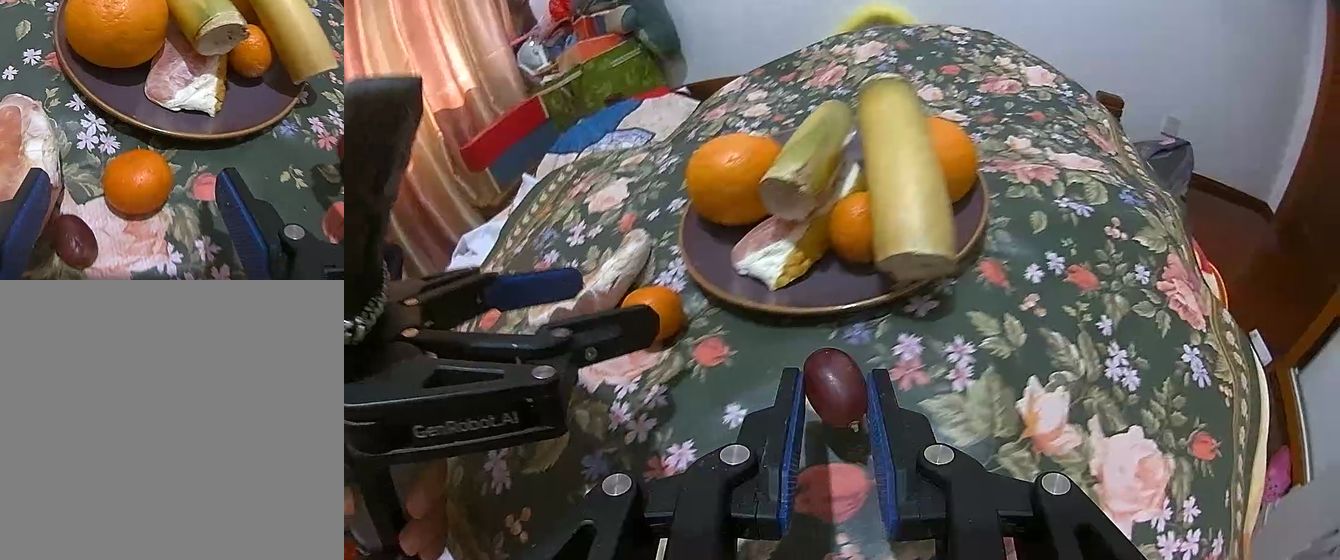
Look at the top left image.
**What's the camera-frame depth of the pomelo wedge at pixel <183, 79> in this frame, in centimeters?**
17.6 cm

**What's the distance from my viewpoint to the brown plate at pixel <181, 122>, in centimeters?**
16.9 cm

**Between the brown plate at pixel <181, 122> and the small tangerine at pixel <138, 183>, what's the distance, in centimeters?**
5.4 cm

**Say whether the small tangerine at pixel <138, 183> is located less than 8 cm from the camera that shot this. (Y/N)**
N

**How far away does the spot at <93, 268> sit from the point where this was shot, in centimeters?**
12.3 cm

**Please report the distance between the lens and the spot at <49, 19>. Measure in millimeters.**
191 mm

